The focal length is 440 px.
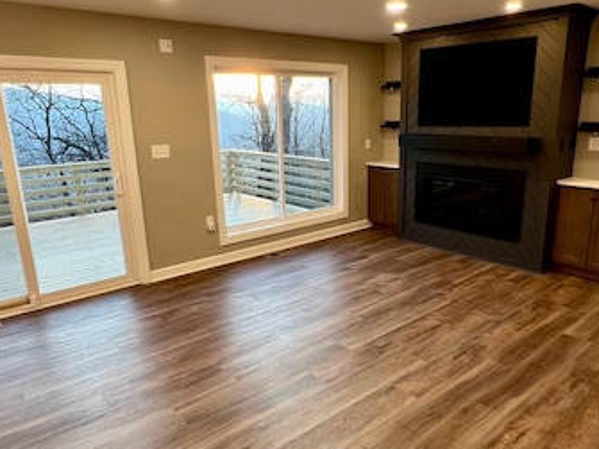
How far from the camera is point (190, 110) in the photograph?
174 inches

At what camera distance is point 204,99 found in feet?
14.7

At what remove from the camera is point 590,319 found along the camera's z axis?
3258mm

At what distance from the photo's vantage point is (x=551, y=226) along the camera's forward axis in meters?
4.18

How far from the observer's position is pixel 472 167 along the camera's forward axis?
4.64 m

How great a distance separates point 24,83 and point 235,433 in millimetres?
3161

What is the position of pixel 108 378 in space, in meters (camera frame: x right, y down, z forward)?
(-1.18, 0.96, 2.79)

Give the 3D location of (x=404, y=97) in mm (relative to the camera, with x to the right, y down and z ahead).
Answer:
(1244, -1474, 5130)

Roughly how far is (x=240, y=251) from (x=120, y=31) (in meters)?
2.43

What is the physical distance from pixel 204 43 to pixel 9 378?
327cm

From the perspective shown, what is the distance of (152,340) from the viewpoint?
3.23 metres

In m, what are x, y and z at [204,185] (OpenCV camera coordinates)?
(-0.96, -0.40, 4.62)

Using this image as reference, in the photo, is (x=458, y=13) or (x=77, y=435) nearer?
(x=77, y=435)

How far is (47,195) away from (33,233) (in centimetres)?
37

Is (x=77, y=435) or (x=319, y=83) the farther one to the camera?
(x=319, y=83)

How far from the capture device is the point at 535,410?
230 cm

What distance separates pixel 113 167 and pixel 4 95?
941mm

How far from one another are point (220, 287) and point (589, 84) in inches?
156

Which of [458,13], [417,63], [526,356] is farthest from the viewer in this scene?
[417,63]

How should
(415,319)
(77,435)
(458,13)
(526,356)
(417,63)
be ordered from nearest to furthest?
1. (77,435)
2. (526,356)
3. (415,319)
4. (458,13)
5. (417,63)

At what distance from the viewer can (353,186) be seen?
5.99 meters

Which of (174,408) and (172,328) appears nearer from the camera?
(174,408)

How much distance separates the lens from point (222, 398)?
2.54 metres
